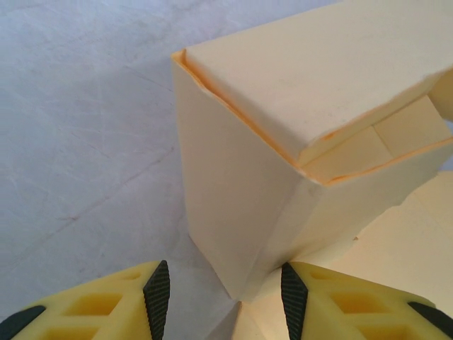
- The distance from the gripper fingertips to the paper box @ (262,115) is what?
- The gap is 0.061m.
